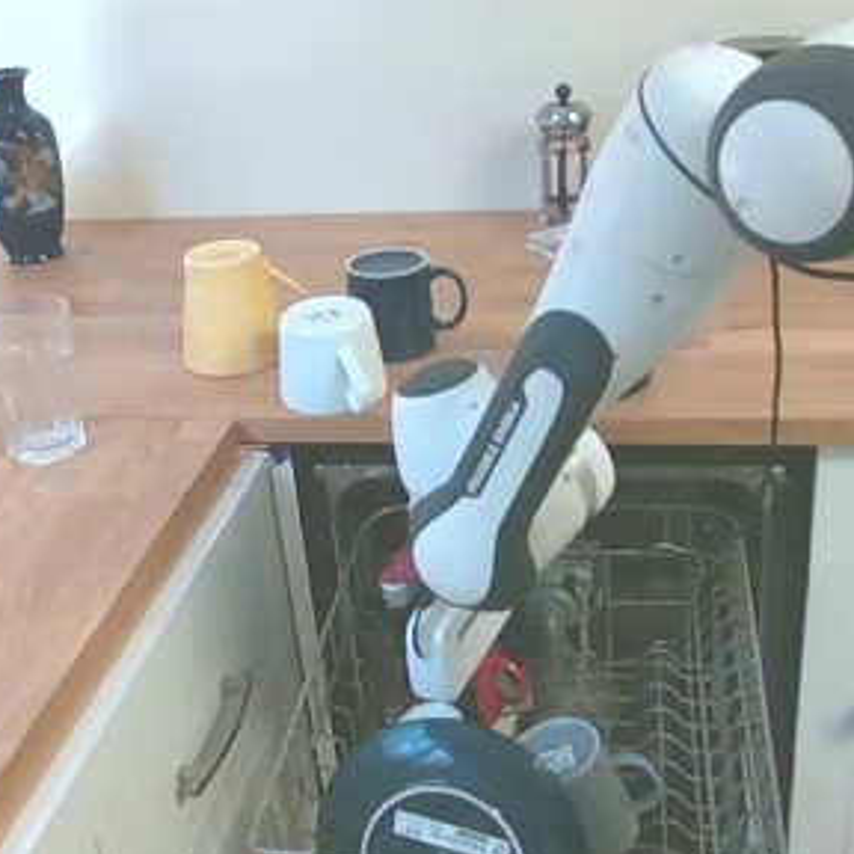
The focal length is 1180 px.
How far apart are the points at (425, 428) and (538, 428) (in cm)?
16.9
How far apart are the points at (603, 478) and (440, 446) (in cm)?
12.6
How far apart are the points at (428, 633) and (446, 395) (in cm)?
19.3
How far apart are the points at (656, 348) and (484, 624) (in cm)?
36.3
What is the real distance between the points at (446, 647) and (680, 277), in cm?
38.8
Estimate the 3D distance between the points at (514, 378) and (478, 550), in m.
0.131
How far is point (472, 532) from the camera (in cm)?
79.9
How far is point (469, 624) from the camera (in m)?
0.977
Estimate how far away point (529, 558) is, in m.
0.806
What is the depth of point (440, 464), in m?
0.911
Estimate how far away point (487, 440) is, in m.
0.772
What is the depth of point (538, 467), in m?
0.758
